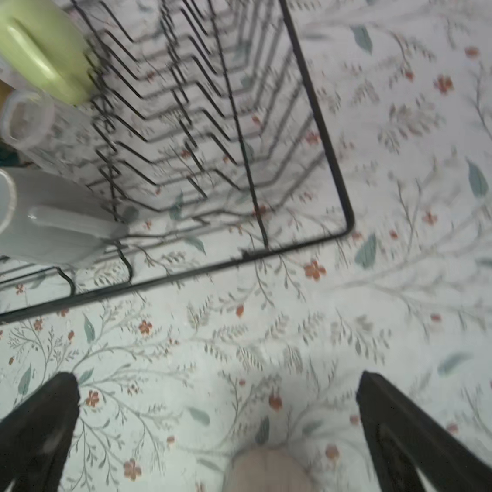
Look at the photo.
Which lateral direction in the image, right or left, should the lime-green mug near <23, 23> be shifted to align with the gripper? right
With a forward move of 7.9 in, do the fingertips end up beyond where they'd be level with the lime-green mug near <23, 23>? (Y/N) N
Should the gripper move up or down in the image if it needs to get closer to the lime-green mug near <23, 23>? up
